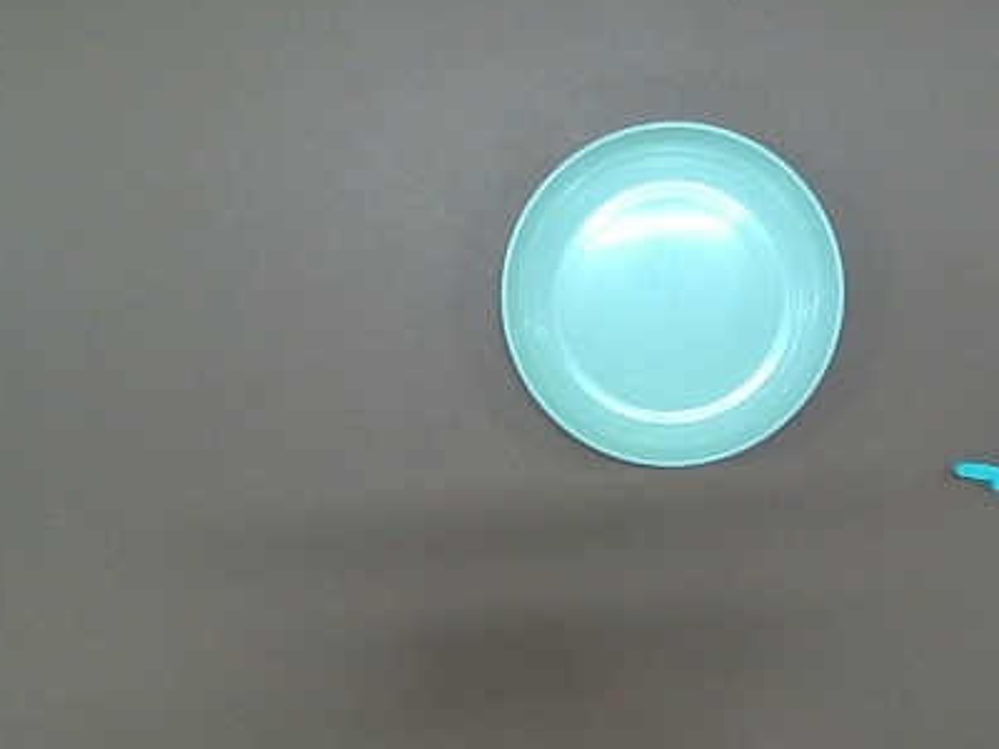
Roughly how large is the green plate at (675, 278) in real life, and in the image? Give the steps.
Real span ≈ 19.7 cm
Edge pixels: (673, 123), (673, 465)
Span in pixels = 465 - 123 = 342 px
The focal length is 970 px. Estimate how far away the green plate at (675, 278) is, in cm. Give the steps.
Depth = focal length * real span / span in pixels = 970 * 19.7 / 342 = 55.9 cm
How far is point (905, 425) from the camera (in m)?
0.595
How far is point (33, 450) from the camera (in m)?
0.585
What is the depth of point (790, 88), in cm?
56.8
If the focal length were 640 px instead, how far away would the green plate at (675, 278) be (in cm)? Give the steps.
Depth = focal length * real span / span in pixels = 640 * 19.7 / 342 = 36.9 cm
